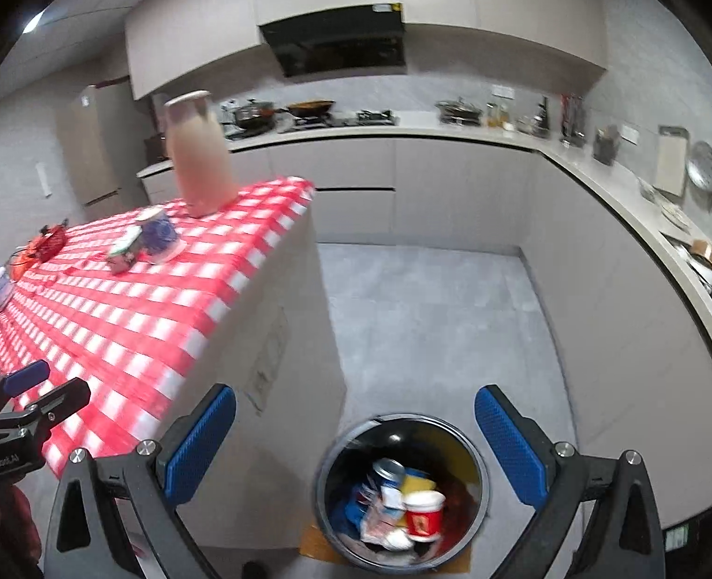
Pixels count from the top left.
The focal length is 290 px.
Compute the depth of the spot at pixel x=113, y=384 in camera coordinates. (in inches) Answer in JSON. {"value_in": 8.7}
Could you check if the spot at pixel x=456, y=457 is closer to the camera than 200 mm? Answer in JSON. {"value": false}
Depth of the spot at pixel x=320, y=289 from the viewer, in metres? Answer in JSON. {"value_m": 0.754}
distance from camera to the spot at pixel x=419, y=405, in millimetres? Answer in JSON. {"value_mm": 1078}
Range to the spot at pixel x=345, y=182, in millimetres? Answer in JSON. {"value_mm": 1687}
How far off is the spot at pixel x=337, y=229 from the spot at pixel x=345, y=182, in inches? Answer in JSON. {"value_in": 14.1}
